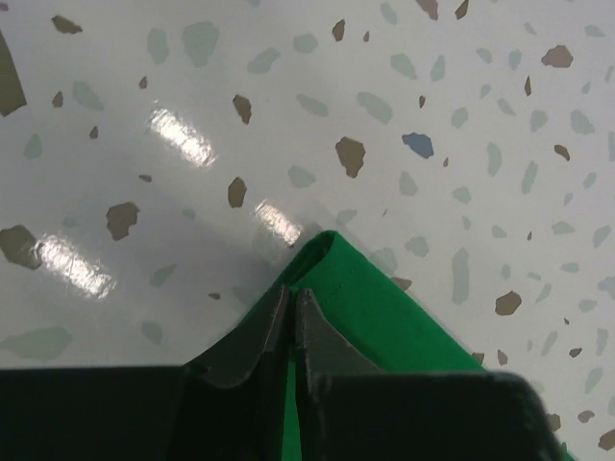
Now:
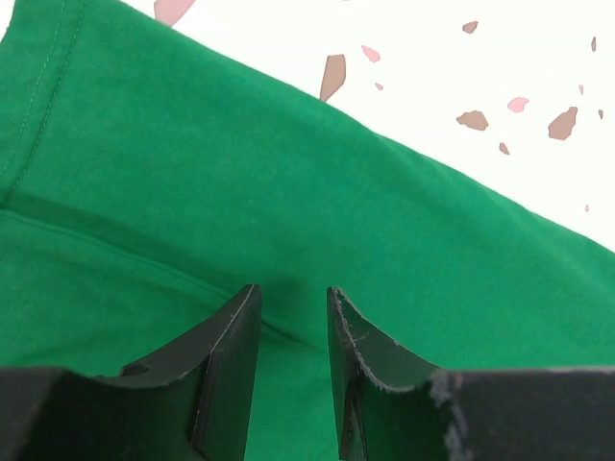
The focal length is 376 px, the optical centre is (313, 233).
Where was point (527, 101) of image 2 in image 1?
[593, 415]
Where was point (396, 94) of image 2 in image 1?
hidden
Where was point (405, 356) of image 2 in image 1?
on the gripper
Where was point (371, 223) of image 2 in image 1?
out of view
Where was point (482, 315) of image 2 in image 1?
out of view
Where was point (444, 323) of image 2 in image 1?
out of view
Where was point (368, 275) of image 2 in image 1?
out of view
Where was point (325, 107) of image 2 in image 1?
hidden
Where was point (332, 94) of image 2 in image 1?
hidden
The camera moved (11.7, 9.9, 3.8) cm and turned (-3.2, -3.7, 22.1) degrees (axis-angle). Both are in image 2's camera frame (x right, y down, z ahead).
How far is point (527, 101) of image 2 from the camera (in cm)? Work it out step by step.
In image 1: (593, 415)
Lens distortion: small
With the camera's turn undone = (593, 415) rotated by (3.2, 3.7, -22.1) degrees = (674, 273)
Shift in y = 273 - 101 = 172 px
Pixels from centre = 273 - 233 = 40 px
Depth = (focal length * move down - pixels from centre * move ahead) / shift = (376 * 9.9 - 40 * 3.8) / 172 = (3722.4 - 152) / 172 = 3570.4 / 172 = 20.8 cm
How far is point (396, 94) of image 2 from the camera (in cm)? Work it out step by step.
In image 1: hidden, so can't triangulate
Depth by eye ≈ 18.4 cm
